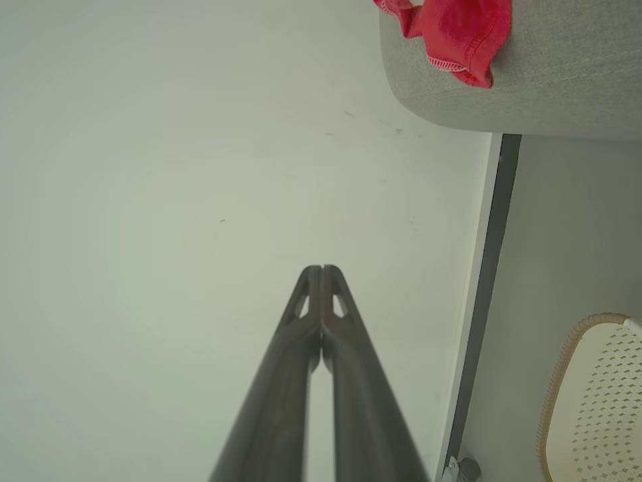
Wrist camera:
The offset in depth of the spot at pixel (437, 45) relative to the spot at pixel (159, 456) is -63.7cm.
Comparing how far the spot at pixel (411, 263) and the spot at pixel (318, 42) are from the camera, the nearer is the spot at pixel (318, 42).
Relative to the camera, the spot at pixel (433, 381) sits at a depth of 88.1cm.
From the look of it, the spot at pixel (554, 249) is 60.1cm from the camera.
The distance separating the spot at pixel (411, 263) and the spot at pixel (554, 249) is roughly 27.2cm.
